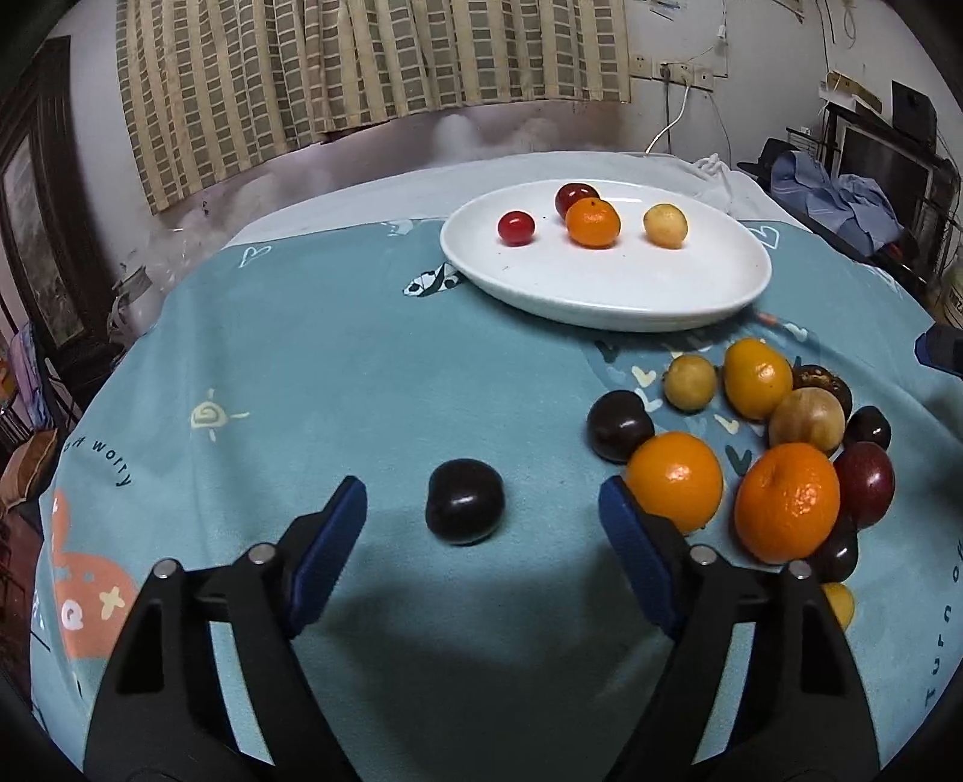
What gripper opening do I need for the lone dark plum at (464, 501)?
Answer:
2.8 cm
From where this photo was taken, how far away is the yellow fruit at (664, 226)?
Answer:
25.7 cm
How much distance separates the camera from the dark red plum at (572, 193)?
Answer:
28.8 cm
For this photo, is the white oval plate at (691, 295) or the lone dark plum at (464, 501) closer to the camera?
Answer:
the lone dark plum
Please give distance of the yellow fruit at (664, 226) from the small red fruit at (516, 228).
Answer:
12.3 cm
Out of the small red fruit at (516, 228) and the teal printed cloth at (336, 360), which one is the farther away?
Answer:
the small red fruit
